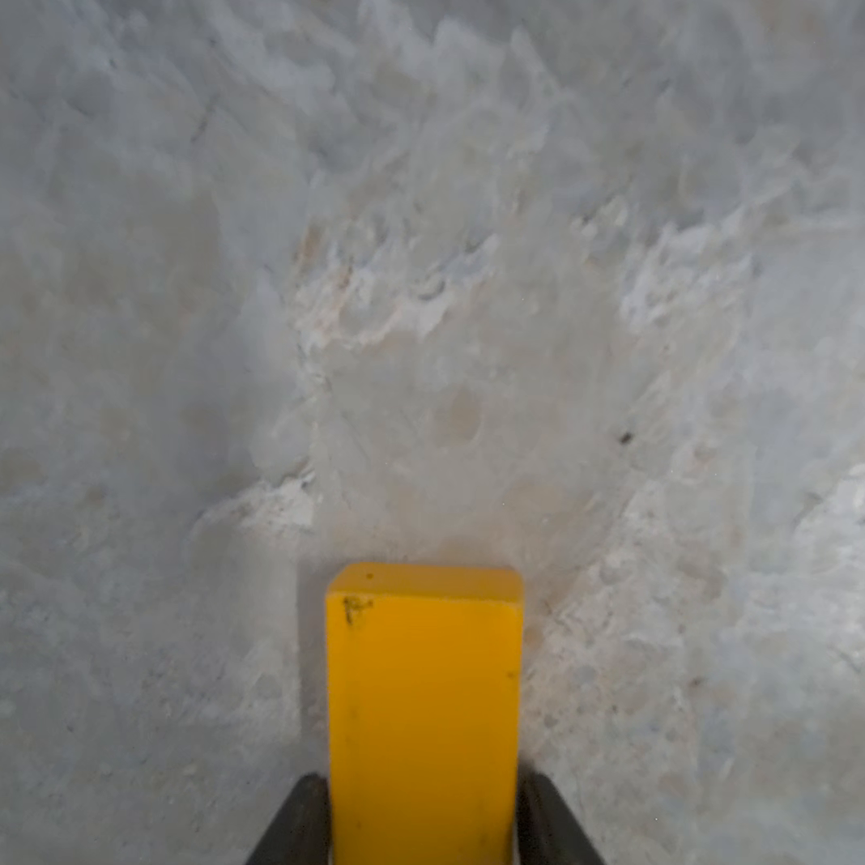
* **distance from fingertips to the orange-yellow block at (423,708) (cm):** 2.6
